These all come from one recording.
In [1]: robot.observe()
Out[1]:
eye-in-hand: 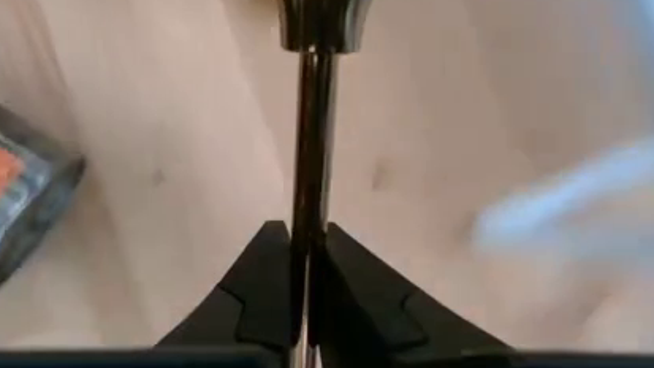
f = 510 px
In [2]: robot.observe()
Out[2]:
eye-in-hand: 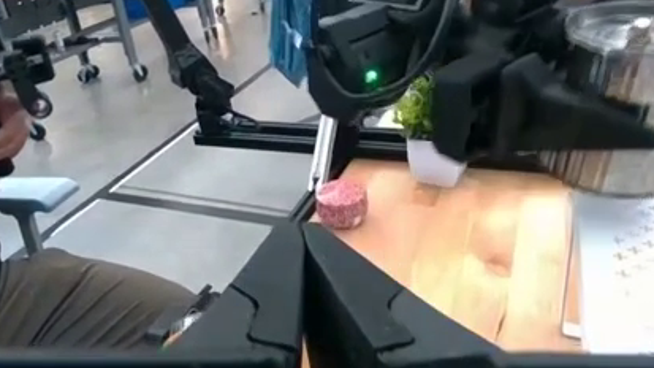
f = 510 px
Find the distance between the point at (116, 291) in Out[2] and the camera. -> 901 millimeters
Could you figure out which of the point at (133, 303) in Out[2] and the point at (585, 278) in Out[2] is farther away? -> the point at (133, 303) in Out[2]
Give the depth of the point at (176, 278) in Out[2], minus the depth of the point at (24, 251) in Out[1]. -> 1659 millimeters
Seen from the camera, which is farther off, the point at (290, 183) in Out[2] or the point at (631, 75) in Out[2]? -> the point at (290, 183) in Out[2]
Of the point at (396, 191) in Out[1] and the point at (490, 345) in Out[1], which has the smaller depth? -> the point at (490, 345) in Out[1]
